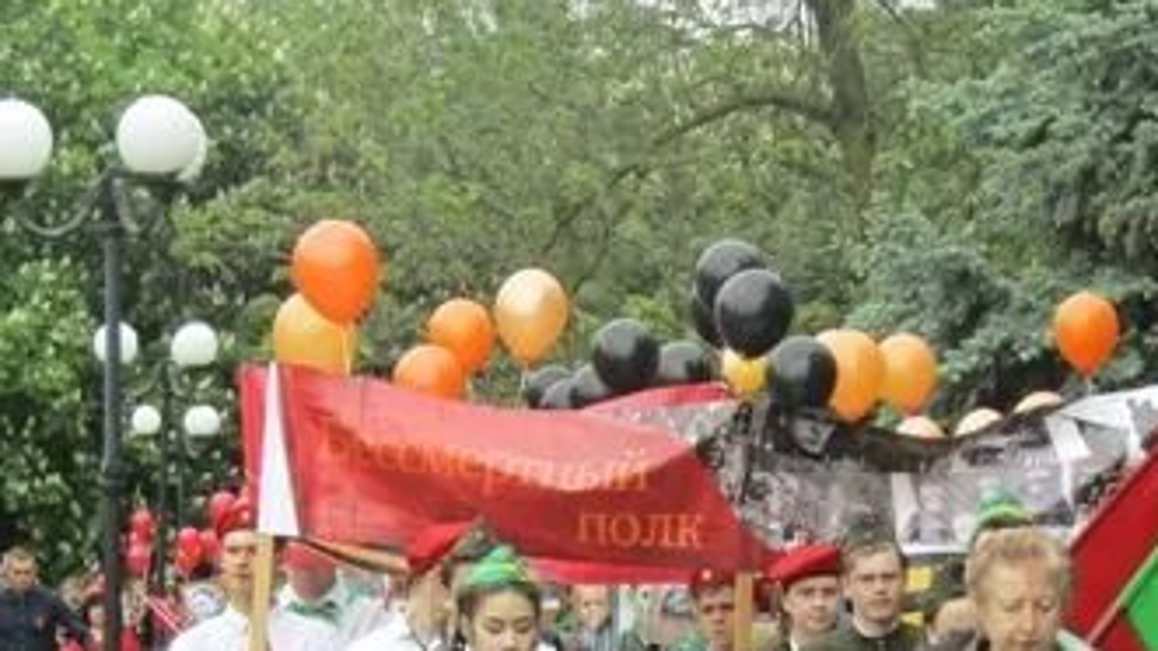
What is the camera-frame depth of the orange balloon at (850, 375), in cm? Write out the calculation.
Edges: (849, 327), (860, 421)
True span across the view: about 37.6 cm
Apparent span = sqrt((860 - 849)^2 + (421 - 327)^2) = 95 px
Focal length: about 3770 px
Depth = focal length * true span / apparent span = 3770 * 37.6 / 95 = 1492.1 cm
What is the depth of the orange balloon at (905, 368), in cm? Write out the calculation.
Edges: (909, 332), (909, 415)
True span across the view: about 34.9 cm
Apparent span = 415 - 332 = 83 px
Depth = focal length * true span / apparent span = 3770 * 34.9 / 83 = 1585.2 cm
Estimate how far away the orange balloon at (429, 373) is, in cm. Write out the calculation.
Edges: (394, 364), (467, 383)
True span across the view: about 33.0 cm
Apparent span = sqrt((467 - 394)^2 + (383 - 364)^2) = 75 px
Depth = focal length * true span / apparent span = 3770 * 33.0 / 75 = 1658.8 cm
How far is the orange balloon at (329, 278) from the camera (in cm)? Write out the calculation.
Edges: (336, 219), (336, 324)
True span across the view: about 35.8 cm
Apparent span = 324 - 219 = 105 px
Depth = focal length * true span / apparent span = 3770 * 35.8 / 105 = 1285.4 cm
